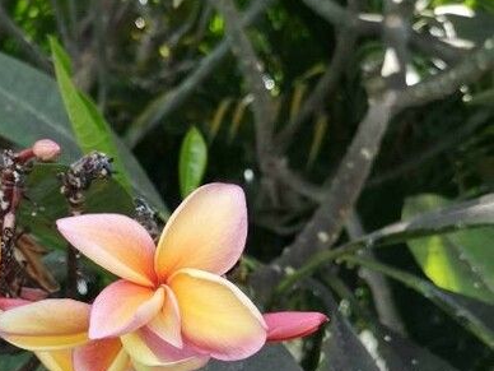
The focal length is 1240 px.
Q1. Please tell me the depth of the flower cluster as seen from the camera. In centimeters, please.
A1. 50.6 centimeters

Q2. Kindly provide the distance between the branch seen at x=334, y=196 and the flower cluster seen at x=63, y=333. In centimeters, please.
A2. 36.6 centimeters

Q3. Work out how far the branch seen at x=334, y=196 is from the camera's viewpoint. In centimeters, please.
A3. 81.9 centimeters

